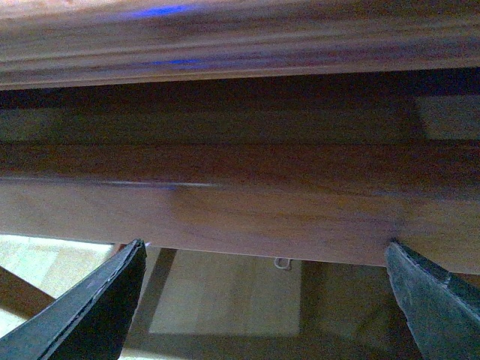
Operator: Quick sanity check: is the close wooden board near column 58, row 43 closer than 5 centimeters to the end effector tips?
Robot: no
